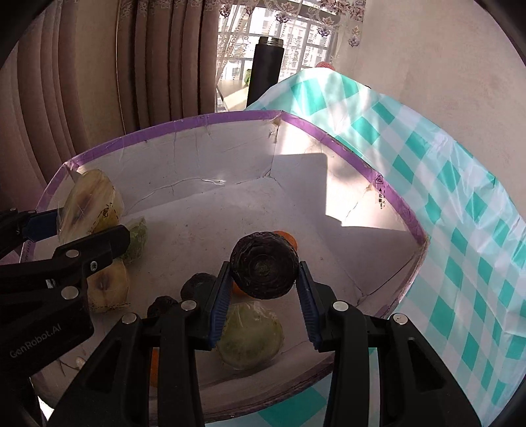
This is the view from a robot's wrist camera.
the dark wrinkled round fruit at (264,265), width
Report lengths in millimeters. Looks like 39 millimeters.
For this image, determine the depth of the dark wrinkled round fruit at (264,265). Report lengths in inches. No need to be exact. I'd say 4 inches.
